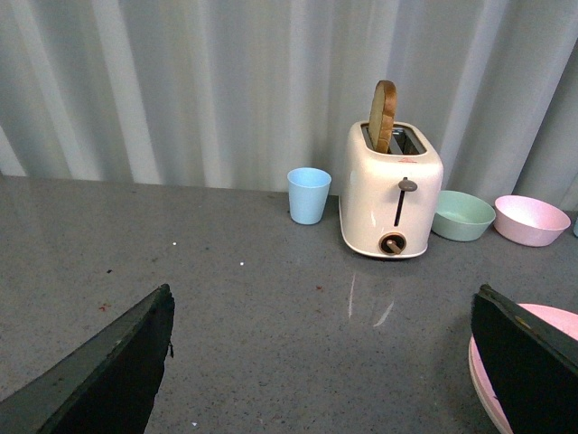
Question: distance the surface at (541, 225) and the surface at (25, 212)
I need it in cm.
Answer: 96.2

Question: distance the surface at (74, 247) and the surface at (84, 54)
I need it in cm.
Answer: 36.5

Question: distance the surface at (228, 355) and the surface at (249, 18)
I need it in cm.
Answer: 53.2

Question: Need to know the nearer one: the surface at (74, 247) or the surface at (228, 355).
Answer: surface at (228, 355)

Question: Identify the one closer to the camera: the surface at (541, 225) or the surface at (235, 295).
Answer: surface at (235, 295)

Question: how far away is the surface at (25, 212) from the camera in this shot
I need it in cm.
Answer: 67.1

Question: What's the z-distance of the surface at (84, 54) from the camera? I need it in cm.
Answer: 66.6

